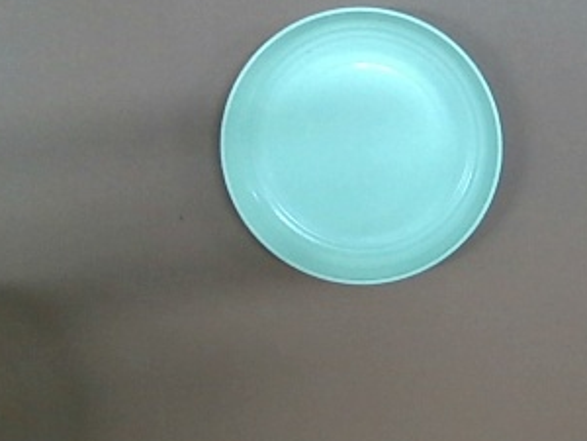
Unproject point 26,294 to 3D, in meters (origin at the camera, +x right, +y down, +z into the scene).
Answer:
(-0.200, 0.056, 0.620)

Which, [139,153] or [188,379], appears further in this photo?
[188,379]

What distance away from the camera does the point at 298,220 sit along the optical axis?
566mm

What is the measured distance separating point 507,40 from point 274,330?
0.932 ft

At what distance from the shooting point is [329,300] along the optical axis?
59.3 centimetres

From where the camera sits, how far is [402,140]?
544 millimetres

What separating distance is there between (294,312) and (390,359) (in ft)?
0.278

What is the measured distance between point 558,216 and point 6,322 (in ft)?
1.420

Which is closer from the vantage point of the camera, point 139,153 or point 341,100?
point 341,100

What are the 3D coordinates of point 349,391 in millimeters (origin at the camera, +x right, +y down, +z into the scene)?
(46, 136, 611)

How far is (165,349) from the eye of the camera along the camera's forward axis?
0.619 m

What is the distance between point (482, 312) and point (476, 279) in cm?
2.8

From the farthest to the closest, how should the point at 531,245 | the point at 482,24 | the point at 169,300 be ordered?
the point at 169,300 > the point at 531,245 > the point at 482,24

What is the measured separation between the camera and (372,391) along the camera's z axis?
0.609 meters

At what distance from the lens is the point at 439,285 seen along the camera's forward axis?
0.579 meters

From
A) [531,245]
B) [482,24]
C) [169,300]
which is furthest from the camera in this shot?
[169,300]

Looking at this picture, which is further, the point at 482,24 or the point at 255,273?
the point at 255,273

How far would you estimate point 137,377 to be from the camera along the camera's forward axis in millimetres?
628

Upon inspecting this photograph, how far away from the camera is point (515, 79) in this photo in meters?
0.531

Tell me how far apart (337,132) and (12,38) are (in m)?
0.239

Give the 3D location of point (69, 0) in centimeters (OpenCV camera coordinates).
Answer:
(-15.5, -15.5, 55.7)

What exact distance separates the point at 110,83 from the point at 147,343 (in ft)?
0.664

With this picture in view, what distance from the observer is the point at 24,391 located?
642 mm
